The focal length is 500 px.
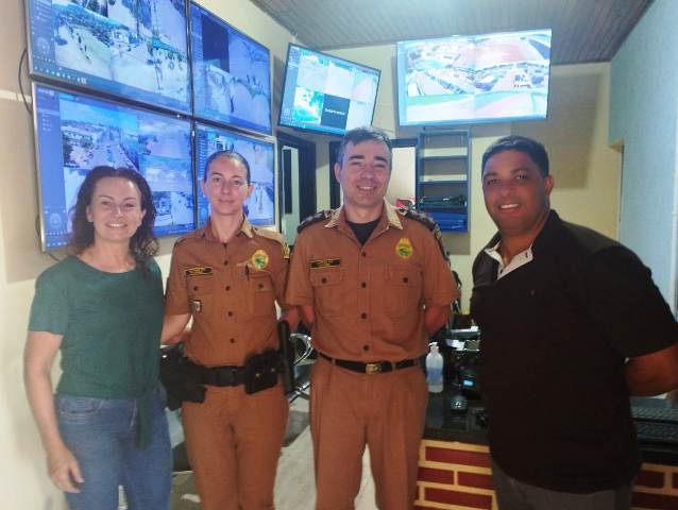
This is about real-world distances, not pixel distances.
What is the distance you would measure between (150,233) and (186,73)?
144 centimetres

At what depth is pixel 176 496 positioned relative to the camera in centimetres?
257

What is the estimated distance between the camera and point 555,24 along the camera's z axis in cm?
445

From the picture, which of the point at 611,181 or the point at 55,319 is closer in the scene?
the point at 55,319

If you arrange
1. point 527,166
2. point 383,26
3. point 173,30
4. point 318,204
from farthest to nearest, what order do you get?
point 318,204 → point 383,26 → point 173,30 → point 527,166

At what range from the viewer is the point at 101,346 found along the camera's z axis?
153 cm

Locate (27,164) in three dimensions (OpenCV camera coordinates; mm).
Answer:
(-1179, -344, 1881)

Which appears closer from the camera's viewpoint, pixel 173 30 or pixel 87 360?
pixel 87 360

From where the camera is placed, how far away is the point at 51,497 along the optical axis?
6.57 ft

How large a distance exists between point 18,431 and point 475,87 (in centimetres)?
432

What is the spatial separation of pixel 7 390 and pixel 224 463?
0.83 meters

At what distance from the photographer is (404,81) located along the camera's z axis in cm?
477

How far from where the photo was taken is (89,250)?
161 cm

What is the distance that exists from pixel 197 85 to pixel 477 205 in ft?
11.1

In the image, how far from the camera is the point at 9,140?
181cm

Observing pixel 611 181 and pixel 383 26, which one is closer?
pixel 383 26

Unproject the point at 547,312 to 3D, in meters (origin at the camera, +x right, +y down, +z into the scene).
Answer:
(0.52, 0.14, 1.24)

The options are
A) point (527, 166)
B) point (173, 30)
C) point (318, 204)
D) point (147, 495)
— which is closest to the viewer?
point (527, 166)

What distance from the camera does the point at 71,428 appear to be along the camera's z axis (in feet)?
4.91

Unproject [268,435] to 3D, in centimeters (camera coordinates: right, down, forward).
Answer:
(-26, 66, 182)

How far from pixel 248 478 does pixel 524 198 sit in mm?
1363

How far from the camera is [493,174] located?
55.4 inches

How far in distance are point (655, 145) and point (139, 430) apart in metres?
3.96
